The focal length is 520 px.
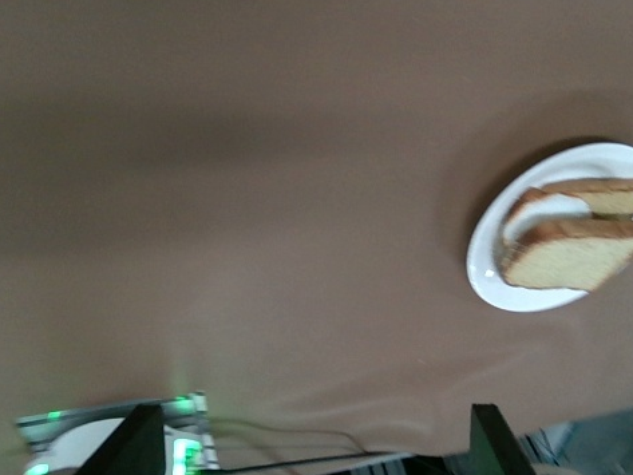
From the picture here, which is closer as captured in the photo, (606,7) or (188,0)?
(188,0)

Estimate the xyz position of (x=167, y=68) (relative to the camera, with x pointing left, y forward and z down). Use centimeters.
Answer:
(10.6, 37.3, -12.1)

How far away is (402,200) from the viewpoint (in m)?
0.489

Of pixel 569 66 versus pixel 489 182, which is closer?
pixel 569 66

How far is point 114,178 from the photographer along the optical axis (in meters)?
0.417

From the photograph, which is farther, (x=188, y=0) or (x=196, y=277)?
(x=196, y=277)

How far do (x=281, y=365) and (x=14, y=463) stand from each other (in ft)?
1.039

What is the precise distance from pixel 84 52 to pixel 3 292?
0.231 metres

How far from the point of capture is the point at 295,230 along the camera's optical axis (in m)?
0.485

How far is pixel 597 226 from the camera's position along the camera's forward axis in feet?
1.593

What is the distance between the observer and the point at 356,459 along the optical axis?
30.59 inches

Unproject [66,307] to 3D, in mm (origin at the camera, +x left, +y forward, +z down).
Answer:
(226, 486, 63)

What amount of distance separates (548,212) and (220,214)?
1.025ft

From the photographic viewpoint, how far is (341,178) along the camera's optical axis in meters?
0.460

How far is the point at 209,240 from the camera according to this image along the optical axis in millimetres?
472

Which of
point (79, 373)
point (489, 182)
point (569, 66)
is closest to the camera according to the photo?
point (569, 66)

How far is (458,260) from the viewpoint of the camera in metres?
0.556

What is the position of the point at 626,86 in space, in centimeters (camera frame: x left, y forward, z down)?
(-29.1, 45.9, -14.2)

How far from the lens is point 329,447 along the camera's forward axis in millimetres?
738

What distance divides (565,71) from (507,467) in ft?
1.369

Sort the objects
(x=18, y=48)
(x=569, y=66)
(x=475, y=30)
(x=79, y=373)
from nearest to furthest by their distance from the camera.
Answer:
1. (x=18, y=48)
2. (x=475, y=30)
3. (x=569, y=66)
4. (x=79, y=373)

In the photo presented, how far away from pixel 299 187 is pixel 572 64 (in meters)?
0.264

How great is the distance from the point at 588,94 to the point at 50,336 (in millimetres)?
550
